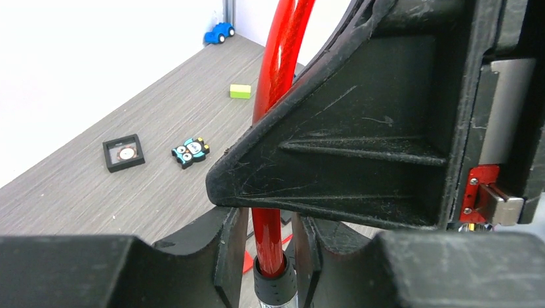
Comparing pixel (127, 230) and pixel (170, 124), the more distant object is pixel (170, 124).
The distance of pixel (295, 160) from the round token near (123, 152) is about 59 centimetres.
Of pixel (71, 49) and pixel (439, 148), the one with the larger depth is pixel (71, 49).
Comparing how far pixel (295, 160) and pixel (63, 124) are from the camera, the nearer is pixel (295, 160).
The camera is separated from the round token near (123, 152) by 59 centimetres.
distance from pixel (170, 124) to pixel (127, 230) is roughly 26 centimetres
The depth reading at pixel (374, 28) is 7 centimetres.
